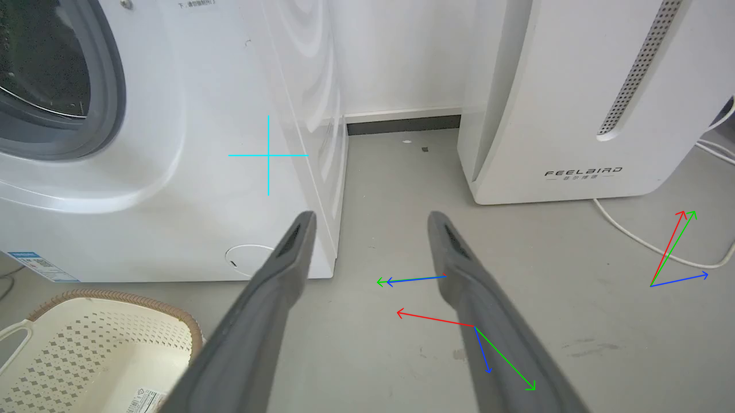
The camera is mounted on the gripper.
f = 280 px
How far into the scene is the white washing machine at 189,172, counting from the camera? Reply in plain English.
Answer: Measured from the camera, the white washing machine at 189,172 is 33.1 cm away.
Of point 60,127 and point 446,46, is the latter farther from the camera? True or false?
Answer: true
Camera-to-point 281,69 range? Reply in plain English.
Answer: Point 281,69 lies at roughly 29.8 cm from the camera.
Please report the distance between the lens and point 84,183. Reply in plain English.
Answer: From the lens, point 84,183 is about 37.7 cm away.
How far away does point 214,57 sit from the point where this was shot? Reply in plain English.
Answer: The camera's distance to point 214,57 comes out to 23.8 cm.
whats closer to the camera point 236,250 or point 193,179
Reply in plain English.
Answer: Looking at point 236,250 and point 193,179, what sits nearer the lens is point 193,179.
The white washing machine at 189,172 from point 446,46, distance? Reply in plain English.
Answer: The straight-line distance between the white washing machine at 189,172 and point 446,46 is 65.0 cm.
